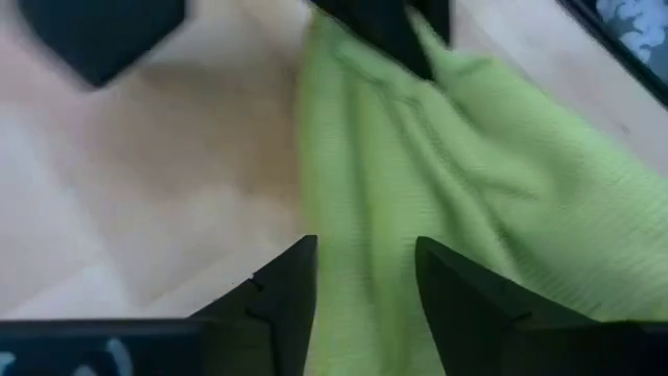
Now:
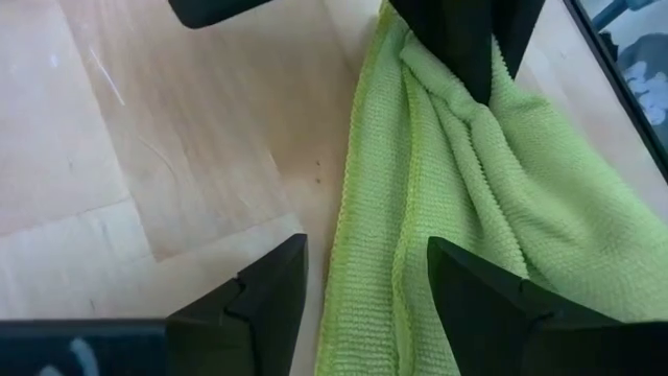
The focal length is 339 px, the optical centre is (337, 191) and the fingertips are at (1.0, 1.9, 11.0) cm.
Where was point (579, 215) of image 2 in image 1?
[539, 169]
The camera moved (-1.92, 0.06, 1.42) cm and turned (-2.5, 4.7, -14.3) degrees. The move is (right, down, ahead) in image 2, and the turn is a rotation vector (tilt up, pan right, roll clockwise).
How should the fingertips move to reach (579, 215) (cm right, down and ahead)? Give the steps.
Match in image 1: (539, 169)
Lens distortion: small
With the camera's turn undone = (539, 169) rotated by (2.5, -4.7, 14.3) degrees = (504, 201)
Shift in x = 504 - 579 = -75 px
Pixels from centre = 504 - 337 = 167 px
Depth = (focal length * move right - pixels from centre * move ahead) / shift = (339 * (-1.92) - 167 * 1.42) / (-75) = (-650.88 - 237.14) / (-75) = -888.02 / (-75) = 11.8 cm
Right of the camera ≈ 8.6 cm
Down from the camera ≈ 0.8 cm
Offset = (right, down, depth) - fingertips = (8.6, 0.8, 11.8) - (1.0, 1.9, 11.0) = (7.6, -1.1, 0.8) cm
Between the fingers? no
